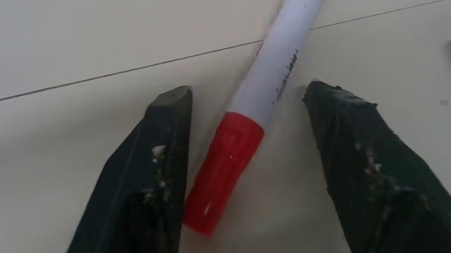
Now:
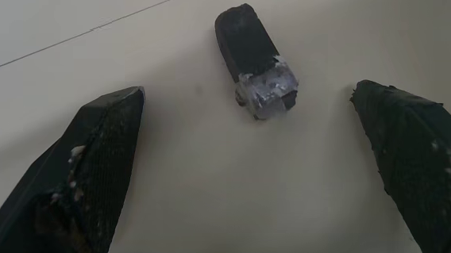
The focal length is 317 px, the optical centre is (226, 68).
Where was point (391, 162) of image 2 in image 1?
on the gripper
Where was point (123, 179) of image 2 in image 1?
on the gripper
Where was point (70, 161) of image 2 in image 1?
on the gripper
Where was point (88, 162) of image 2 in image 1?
on the gripper
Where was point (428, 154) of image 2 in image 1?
on the gripper
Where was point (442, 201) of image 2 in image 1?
on the gripper
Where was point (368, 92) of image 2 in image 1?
on the gripper
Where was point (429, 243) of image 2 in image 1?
on the gripper
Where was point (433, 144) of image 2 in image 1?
on the gripper
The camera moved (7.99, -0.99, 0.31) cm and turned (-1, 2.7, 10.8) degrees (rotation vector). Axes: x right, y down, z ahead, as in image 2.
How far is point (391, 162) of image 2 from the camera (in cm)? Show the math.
Same point in image 1: it moves with the camera, so can't triangulate
Depth ≈ 7.9 cm
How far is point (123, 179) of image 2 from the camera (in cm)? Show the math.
Same point in image 1: it moves with the camera, so can't triangulate
Depth ≈ 7.9 cm
